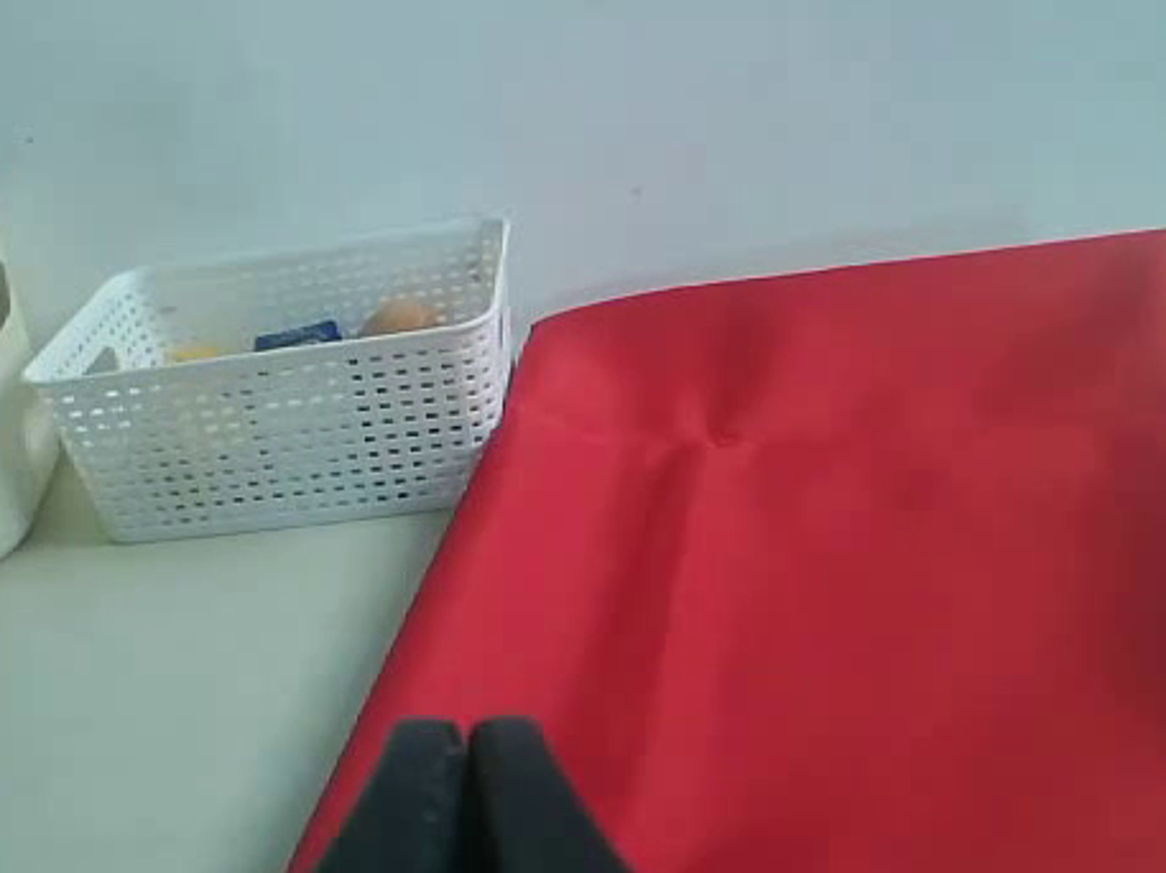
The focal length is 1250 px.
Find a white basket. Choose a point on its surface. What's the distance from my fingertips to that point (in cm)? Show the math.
Where the fingertips would meet: at (472, 815), depth ≈ 12.0 cm
White basket: at (345, 427), depth ≈ 55.2 cm
Forward = object depth − fingertip depth = 55.2 − 12.0 = 43.2 cm
Right of the fingertips ≈ -5.0 cm
Down from the fingertips ≈ -4.9 cm
Total distance = √(forward² + right² + down²) = √(43.2² + (-5.0)² + (-4.9)²) = 43.8 cm
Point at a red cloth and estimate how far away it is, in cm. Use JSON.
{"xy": [866, 575], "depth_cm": 44.6}
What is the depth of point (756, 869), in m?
0.343
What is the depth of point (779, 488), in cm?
50.9
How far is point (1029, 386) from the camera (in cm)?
53.4
